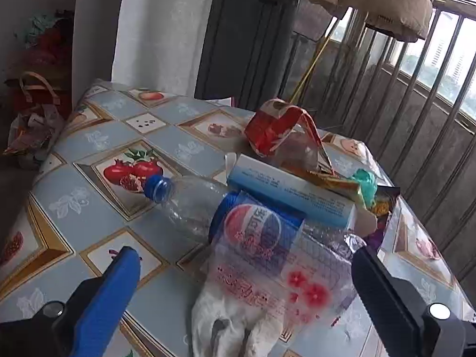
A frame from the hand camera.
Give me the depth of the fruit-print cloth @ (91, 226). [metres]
0.286 metres
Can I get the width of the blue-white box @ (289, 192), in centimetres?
3.4 centimetres
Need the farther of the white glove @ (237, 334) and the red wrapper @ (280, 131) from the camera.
The red wrapper
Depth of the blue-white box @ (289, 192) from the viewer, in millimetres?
287 millimetres
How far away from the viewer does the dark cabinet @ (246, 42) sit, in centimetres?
104.7 centimetres
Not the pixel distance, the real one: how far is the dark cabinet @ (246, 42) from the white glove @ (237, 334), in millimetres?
1055 millimetres
